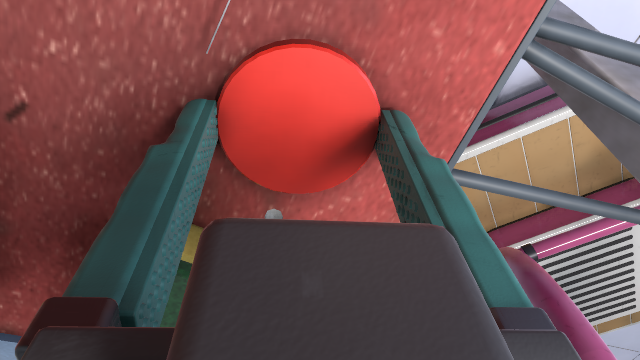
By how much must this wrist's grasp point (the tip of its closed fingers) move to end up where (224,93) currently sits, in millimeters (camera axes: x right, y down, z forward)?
(-26, -9, -14)

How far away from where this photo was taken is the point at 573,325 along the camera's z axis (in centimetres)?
50.8

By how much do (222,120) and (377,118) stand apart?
5.9 cm

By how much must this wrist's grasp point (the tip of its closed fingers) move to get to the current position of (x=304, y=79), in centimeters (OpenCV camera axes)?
(0.3, -1.4, -1.5)

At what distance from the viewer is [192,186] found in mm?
119

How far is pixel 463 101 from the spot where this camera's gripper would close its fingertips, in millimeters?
67

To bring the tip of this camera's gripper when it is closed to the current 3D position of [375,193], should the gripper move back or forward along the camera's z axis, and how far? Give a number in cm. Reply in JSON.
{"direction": "forward", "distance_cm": 2.5}

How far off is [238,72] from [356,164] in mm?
59

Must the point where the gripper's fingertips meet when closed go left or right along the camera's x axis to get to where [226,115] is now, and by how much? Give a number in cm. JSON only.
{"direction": "left", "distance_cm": 2.7}

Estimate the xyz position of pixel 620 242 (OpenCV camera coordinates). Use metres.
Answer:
(0.639, 0.133, 0.893)

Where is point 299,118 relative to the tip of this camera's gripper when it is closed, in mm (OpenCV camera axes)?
(1, -1, -7)

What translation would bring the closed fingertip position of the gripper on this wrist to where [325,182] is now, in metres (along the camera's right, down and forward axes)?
(0.011, 0.023, 0.010)

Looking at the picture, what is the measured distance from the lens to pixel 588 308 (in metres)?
1.01

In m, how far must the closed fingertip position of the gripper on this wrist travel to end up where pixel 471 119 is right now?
0.07

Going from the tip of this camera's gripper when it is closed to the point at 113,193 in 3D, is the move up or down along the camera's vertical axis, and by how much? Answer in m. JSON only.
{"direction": "down", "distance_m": 0.028}

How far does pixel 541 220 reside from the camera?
2.979 feet

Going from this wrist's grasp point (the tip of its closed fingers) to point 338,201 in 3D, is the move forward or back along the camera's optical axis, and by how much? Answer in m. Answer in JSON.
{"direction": "forward", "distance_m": 0.026}

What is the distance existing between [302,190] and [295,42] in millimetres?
61

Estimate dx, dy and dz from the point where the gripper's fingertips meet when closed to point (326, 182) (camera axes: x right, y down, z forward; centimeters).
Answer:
(1.1, 2.3, 1.0)

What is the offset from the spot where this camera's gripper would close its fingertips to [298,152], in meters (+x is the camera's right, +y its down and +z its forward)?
(0.000, 0.011, 0.002)
